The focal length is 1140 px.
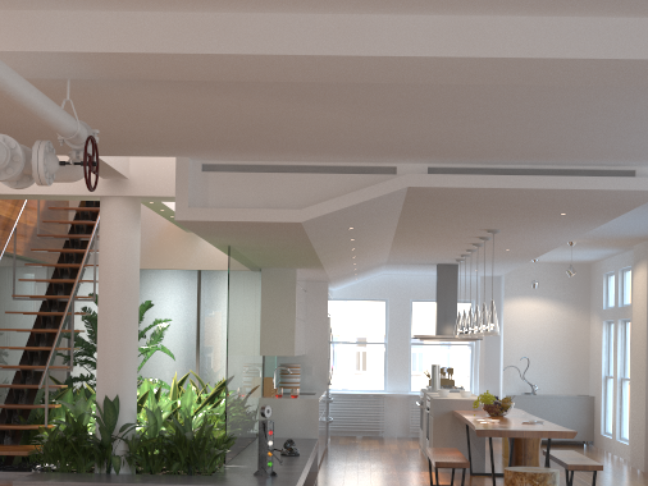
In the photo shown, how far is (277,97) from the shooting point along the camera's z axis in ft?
19.7

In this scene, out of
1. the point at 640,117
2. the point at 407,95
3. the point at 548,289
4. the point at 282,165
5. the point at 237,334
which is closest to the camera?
the point at 407,95

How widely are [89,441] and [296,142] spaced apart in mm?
3188

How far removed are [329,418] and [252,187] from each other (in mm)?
8301

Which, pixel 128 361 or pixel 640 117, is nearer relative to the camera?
pixel 640 117

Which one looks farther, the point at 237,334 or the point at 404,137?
the point at 237,334

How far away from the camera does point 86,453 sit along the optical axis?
8.83 meters

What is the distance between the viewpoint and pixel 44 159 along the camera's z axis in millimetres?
5323

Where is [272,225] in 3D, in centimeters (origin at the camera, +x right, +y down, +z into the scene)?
(-37, -12, 815)

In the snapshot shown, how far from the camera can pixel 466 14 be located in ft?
15.6

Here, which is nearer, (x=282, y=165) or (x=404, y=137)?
(x=404, y=137)

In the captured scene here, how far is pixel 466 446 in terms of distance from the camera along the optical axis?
12.7 metres

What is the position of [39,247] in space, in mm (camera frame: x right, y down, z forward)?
(-3046, 54, 12212)

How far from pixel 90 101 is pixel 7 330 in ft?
16.2

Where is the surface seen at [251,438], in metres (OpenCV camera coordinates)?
(-0.77, 2.07, 11.91)

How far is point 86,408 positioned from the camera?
9156mm

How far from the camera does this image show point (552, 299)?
1710cm

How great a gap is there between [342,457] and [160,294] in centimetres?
311

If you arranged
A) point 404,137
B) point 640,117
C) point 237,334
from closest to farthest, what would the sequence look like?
point 640,117, point 404,137, point 237,334

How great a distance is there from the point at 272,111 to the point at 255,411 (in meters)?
6.49

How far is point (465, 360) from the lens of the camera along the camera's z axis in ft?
58.1

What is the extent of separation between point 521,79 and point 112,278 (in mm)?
4777

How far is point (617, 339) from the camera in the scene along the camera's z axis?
15.2m
